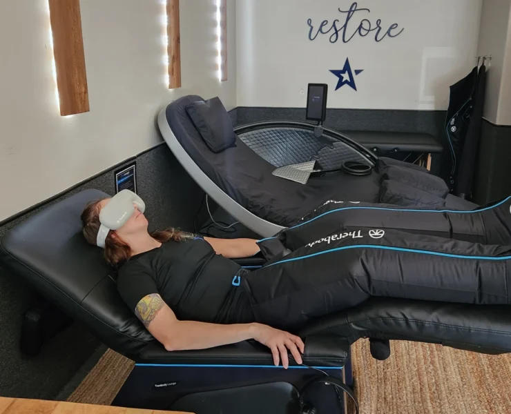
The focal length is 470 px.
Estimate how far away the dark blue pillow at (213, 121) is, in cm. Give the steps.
Endpoints: (199, 100), (225, 149)
Physical size ≈ 30.3 cm
Size in the image = √((225 - 199)² + (149 - 100)²) = 55 px
Distance = focal length × physical size / size in the image = 470 × 30.3 / 55 = 258.9 cm
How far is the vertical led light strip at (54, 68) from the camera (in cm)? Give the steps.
Endpoints: (49, 24), (58, 114)
Physical size ≈ 29.2 cm
Size in the image = √((58 - 49)² + (114 - 24)²) = 90 px
Distance = focal length × physical size / size in the image = 470 × 29.2 / 90 = 152.5 cm
